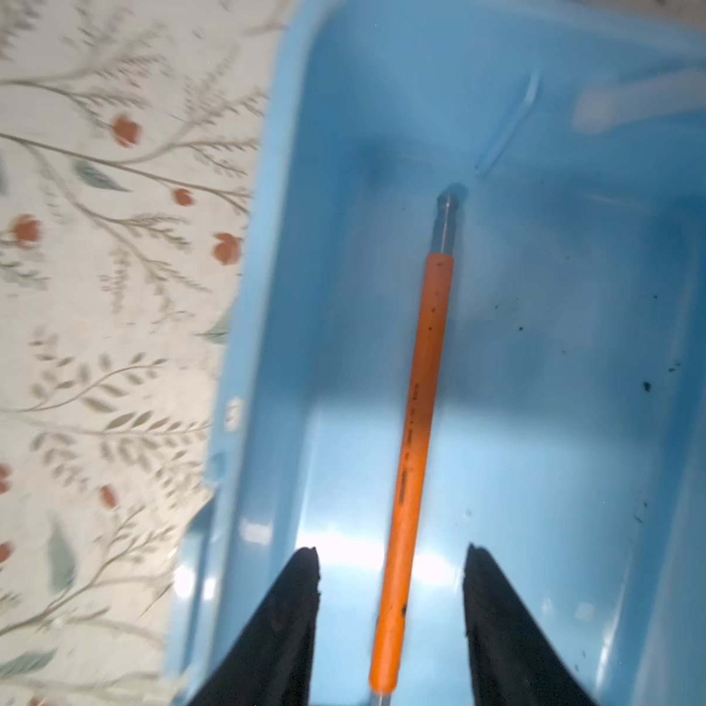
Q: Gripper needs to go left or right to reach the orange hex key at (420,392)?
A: right
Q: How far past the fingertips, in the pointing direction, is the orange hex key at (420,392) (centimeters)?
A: 6.5 cm
